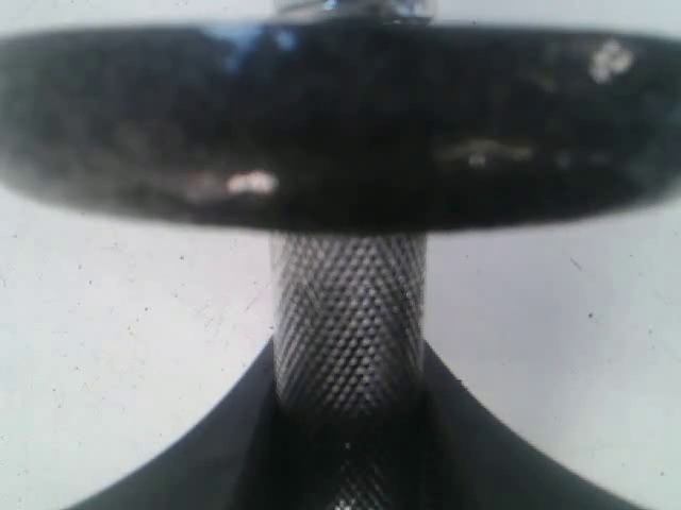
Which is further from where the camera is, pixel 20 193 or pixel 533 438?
pixel 20 193

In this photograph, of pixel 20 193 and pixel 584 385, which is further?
pixel 20 193

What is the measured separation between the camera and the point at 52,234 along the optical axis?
18.8 cm

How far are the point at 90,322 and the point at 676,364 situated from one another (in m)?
0.19

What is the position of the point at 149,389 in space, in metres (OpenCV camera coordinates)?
(-0.064, 0.053, 0.178)

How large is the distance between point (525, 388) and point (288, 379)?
10.4 centimetres

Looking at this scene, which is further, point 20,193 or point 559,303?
point 20,193

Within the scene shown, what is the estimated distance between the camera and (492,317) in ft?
0.54

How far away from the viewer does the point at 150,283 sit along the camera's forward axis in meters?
0.18

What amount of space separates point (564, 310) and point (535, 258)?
0.70 inches

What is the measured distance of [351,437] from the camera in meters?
0.08

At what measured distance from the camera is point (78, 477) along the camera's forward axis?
180mm

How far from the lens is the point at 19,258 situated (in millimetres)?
190

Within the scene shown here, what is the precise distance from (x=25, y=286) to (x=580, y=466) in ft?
0.64

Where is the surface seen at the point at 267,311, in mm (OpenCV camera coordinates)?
(-23, 26, 172)

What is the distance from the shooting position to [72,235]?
187 millimetres

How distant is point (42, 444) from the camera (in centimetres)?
18.3

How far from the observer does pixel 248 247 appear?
0.17 m

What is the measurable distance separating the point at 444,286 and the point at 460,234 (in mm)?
17

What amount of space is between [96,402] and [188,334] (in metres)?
0.04

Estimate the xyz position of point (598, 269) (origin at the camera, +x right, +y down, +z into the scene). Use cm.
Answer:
(7.9, 1.2, 16.1)
